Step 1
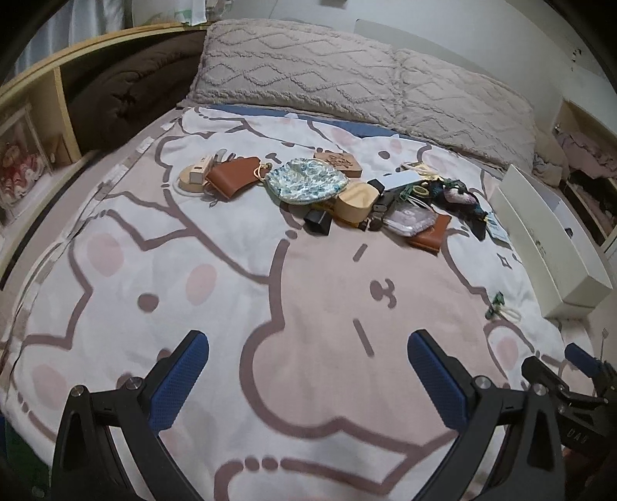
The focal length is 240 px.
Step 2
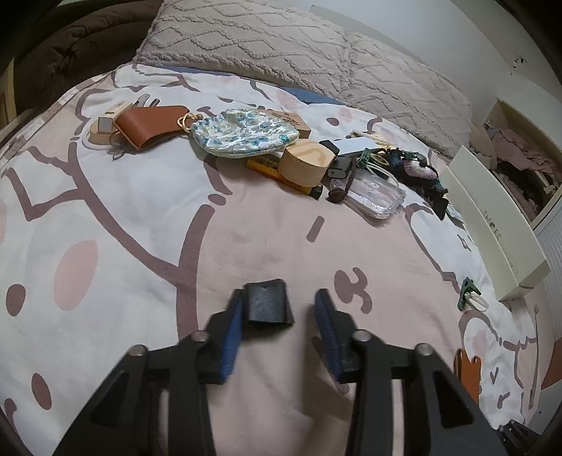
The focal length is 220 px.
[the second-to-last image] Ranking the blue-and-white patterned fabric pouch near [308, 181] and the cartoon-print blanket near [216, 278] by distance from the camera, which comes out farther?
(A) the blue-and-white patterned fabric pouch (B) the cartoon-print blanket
(A) the blue-and-white patterned fabric pouch
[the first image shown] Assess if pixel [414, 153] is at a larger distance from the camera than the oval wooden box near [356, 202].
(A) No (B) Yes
(B) Yes
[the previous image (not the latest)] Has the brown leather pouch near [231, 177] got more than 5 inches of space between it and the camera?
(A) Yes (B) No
(A) Yes
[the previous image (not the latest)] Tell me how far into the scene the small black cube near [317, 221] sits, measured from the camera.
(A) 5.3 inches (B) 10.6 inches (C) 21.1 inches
(B) 10.6 inches
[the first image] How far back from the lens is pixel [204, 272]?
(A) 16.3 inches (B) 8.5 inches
(B) 8.5 inches
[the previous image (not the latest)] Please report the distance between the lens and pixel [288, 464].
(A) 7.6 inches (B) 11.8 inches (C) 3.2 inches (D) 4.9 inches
(D) 4.9 inches
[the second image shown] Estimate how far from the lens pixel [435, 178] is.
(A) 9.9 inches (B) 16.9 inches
(A) 9.9 inches
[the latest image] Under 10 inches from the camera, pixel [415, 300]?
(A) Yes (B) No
(A) Yes
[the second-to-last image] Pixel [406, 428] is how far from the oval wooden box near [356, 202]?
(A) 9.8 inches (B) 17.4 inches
(A) 9.8 inches
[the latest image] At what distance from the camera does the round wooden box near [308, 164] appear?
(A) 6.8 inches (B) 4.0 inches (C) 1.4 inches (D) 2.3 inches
(A) 6.8 inches
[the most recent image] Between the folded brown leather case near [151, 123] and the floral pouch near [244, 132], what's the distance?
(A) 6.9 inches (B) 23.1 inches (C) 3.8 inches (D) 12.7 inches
(C) 3.8 inches
